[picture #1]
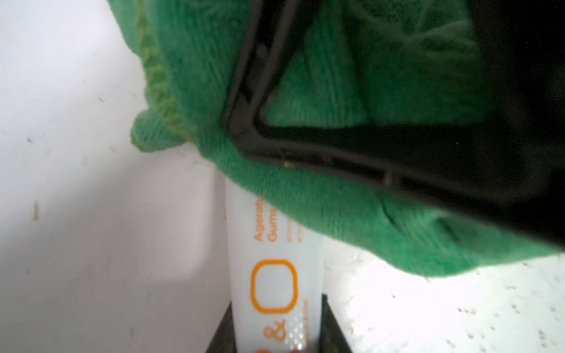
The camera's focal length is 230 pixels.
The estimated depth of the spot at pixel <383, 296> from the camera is 3.8 inches.
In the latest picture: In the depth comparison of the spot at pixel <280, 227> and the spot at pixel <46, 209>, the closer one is the spot at pixel <280, 227>.
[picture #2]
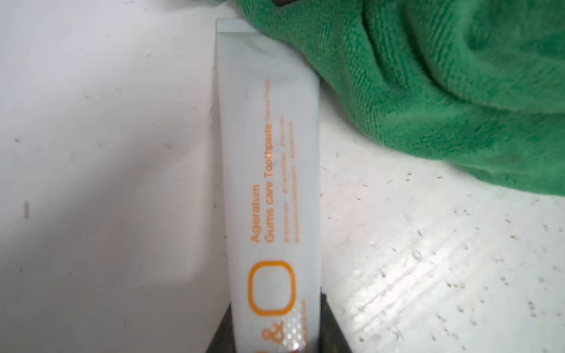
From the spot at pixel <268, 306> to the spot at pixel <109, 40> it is 5.2 inches.
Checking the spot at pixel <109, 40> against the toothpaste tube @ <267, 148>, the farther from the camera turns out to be the spot at pixel <109, 40>.
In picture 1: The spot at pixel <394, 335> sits 3.7 inches from the camera.
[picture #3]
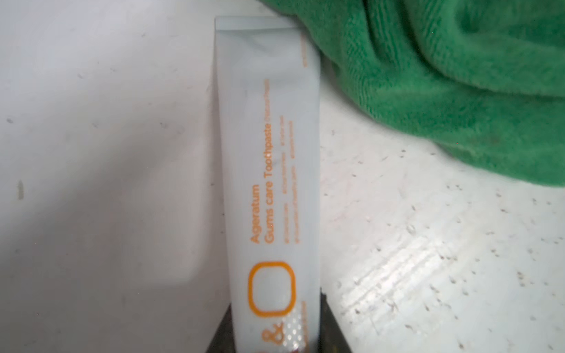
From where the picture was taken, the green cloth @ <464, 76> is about 2.9 inches away.
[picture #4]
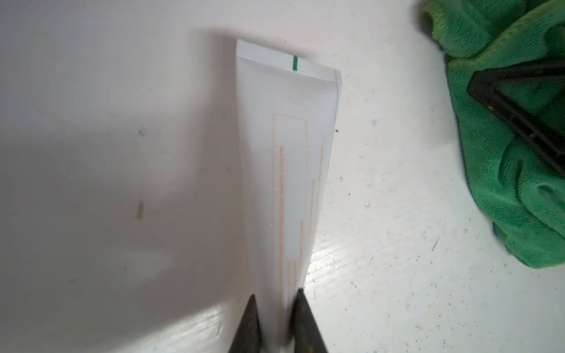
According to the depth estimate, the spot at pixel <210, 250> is 4.5 inches from the camera.
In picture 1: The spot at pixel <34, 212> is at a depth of 3.9 inches.
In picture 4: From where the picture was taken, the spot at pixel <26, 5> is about 3.4 inches away.
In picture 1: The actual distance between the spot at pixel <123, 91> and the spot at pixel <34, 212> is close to 2.5 inches.
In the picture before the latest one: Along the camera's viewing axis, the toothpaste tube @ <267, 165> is 3.3 inches out.
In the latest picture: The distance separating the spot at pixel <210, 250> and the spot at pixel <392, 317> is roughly 5.0 inches.
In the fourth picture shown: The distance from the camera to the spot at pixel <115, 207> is 3.9 inches.
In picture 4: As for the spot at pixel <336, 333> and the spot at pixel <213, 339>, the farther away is the spot at pixel <336, 333>.
